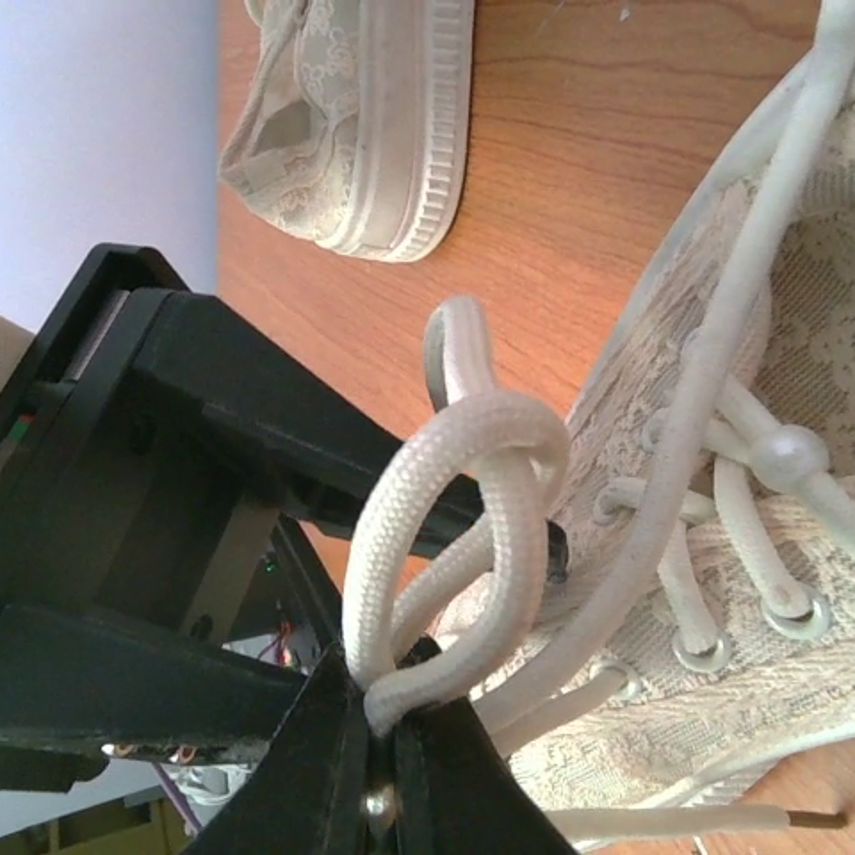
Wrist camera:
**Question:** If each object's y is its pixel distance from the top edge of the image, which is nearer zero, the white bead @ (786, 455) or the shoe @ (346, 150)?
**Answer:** the shoe

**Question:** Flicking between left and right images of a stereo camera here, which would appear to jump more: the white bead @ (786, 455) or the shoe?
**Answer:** the white bead

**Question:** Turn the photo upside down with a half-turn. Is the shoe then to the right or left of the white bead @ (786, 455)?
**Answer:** right

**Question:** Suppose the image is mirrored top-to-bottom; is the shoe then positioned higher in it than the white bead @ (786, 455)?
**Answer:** no

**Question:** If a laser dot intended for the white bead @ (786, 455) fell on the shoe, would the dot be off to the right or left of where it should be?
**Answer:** left

